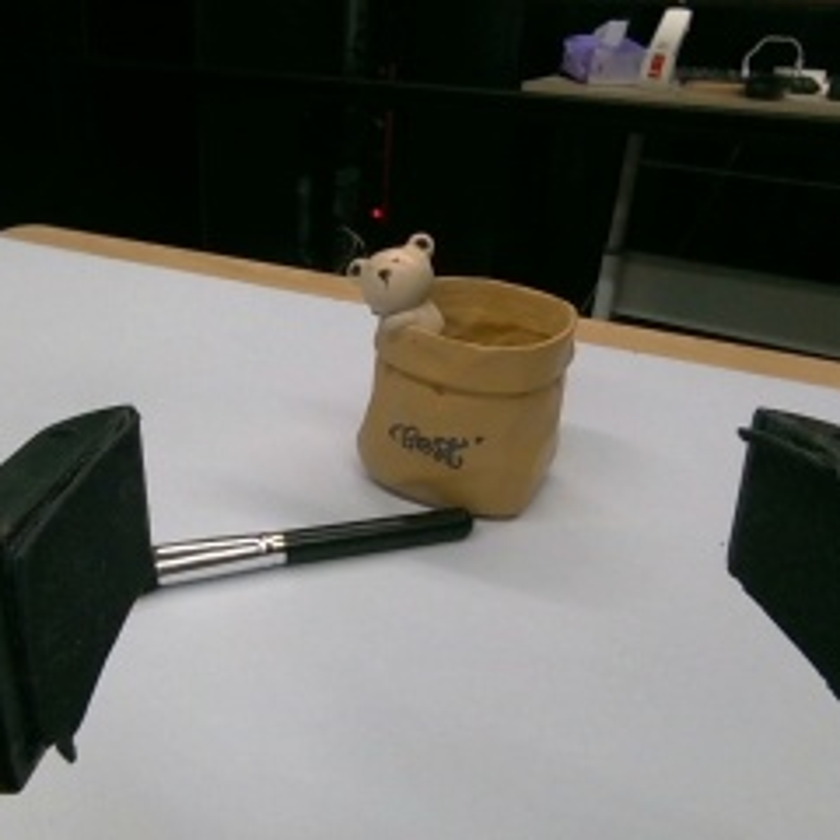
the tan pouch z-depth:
28.1 cm
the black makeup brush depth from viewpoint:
28.0 cm
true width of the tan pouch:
7.2 cm
